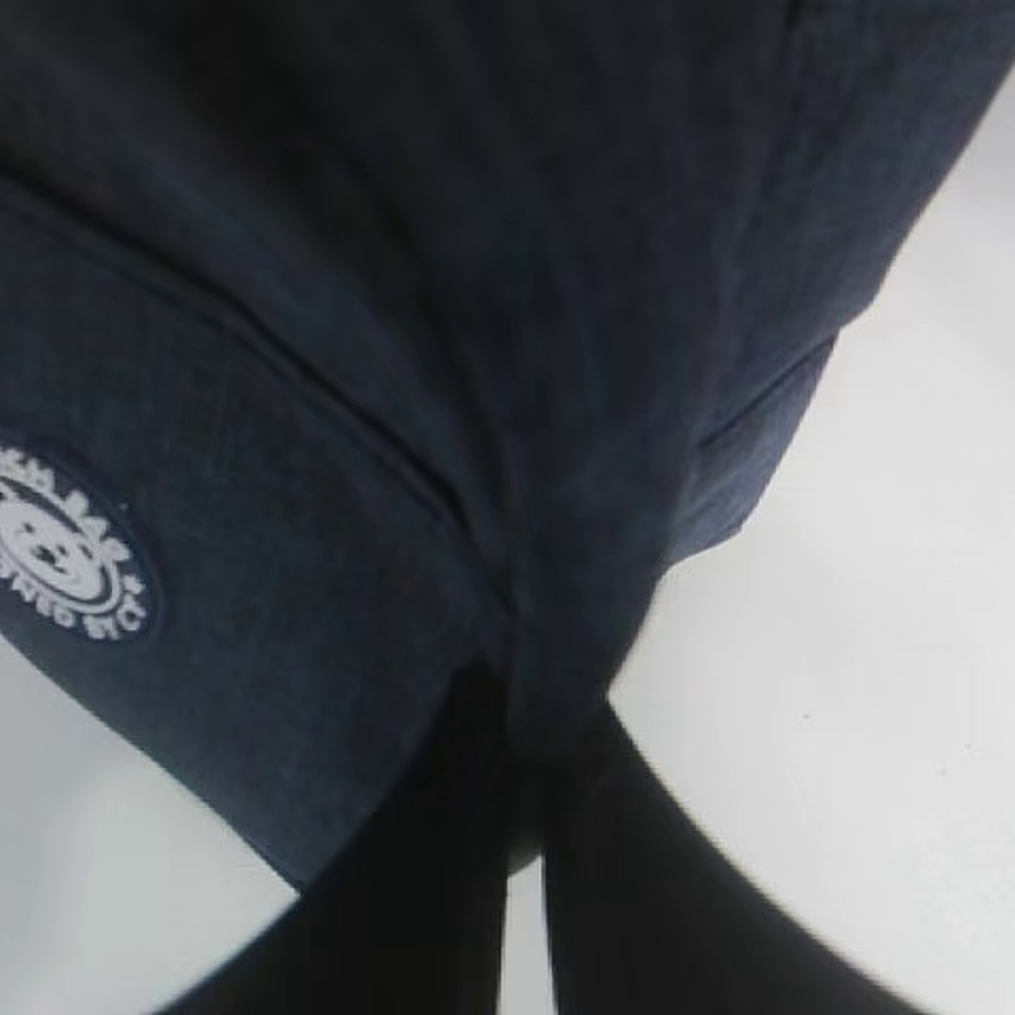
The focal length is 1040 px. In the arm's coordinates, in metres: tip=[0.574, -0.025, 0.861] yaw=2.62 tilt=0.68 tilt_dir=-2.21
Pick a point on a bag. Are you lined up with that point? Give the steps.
Bag: pixel (349, 519)
Going straight down, the gripper lands at: (475, 790)
Offset right in the picture: about -0.021 m
Offset up in the picture: about 0.026 m
Picture right, in the arm's axes = (cos(yaw), sin(yaw)) = (cos(2.62), sin(2.62)) = (-0.867, 0.498)
Picture up, in the arm's axes = (-sin(yaw), cos(yaw)) = (-0.498, -0.867)
Move = offset right * picture right + offset up * picture up = -0.021 * (-0.867, 0.498) + 0.026 * (-0.498, -0.867) = (0.005, -0.033) m
Goal = tip + move = (0.574, -0.025) + (0.005, -0.033) = (0.579, -0.058) m
Length of the move = sqrt(0.005^2 + (-0.033)^2) = 0.033 m
Lined up (within 0.02 m)? 0.033 >= 0.02, so no
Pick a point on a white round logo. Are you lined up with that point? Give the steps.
White round logo: pixel (58, 548)
Going straight down, the gripper lands at: (475, 790)
Offset right in the picture: about -0.062 m
Offset up in the picture: about 0.030 m
Picture right, in the arm's axes = (cos(yaw), sin(yaw)) = (cos(2.62), sin(2.62)) = (-0.867, 0.498)
Picture up, in the arm's axes = (-sin(yaw), cos(yaw)) = (-0.498, -0.867)
Move = offset right * picture right + offset up * picture up = -0.062 * (-0.867, 0.498) + 0.030 * (-0.498, -0.867) = (0.039, -0.057) m
Goal = tip + move = (0.574, -0.025) + (0.039, -0.057) = (0.613, -0.082) m
Length of the move = sqrt(0.039^2 + (-0.057)^2) = 0.069 m
Lined up (within 0.02 m)? 0.069 >= 0.02, so no
